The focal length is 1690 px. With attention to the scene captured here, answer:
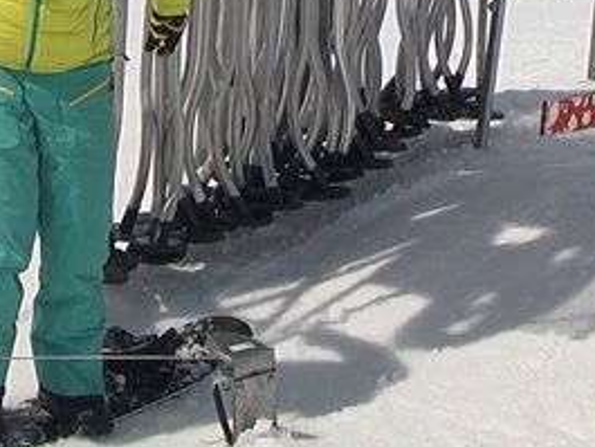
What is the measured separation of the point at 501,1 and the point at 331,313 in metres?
1.36

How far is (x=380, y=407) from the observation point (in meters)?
4.25

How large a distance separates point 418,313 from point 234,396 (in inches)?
43.0

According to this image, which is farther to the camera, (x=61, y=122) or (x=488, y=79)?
(x=488, y=79)

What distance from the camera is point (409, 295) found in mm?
5006

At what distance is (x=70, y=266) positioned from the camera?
4178 mm

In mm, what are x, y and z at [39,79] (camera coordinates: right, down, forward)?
(-624, -348, 4058)

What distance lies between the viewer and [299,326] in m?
4.92

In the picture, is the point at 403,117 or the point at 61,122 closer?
the point at 61,122

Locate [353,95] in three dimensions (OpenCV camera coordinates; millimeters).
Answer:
(181, -415, 5525)

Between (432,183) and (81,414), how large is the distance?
77.0 inches

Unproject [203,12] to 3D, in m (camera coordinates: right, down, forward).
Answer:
(-0.28, -0.63, 5.05)

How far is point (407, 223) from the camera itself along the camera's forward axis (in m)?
5.51

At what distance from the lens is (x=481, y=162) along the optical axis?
5.96 meters

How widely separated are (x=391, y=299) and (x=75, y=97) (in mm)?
1317

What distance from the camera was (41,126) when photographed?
161 inches

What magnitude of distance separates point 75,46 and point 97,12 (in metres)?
0.12

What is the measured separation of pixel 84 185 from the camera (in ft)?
13.4

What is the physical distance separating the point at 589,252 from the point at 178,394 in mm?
1371

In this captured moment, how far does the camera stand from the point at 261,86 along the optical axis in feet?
17.2

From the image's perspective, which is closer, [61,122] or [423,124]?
[61,122]
